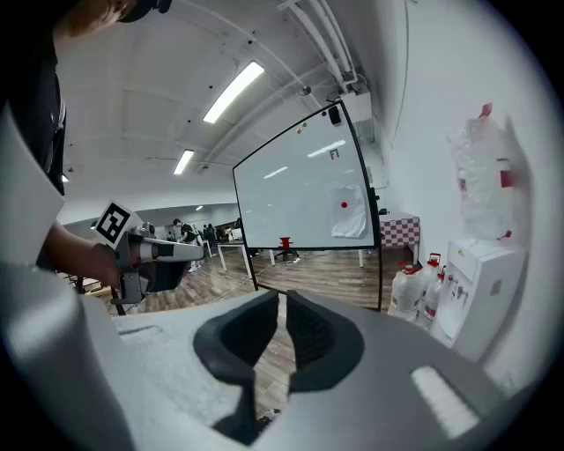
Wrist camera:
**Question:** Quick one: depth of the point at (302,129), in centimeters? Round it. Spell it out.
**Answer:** Eighty centimetres.

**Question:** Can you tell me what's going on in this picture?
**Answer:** A wide fisheye view from a gripper shows an indoor workspace with a wooden-look floor, a big whiteboard, a water dispenser by the wall, and a person on the left holding a device with a black-and-white marker on it.

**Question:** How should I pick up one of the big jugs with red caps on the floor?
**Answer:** Make sure the cap is on tight, then lift it upright by its handle with a hand under the base.

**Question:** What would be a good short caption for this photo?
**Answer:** Gripper's view of a workspace with a whiteboard

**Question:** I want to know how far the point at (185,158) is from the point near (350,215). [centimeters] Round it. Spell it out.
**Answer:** Three hundred forty-six centimetres.

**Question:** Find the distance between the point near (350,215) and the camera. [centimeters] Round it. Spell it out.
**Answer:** Seventy-one centimetres.

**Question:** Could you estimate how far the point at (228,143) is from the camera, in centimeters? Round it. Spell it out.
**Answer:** Three hundred twenty-nine centimetres.

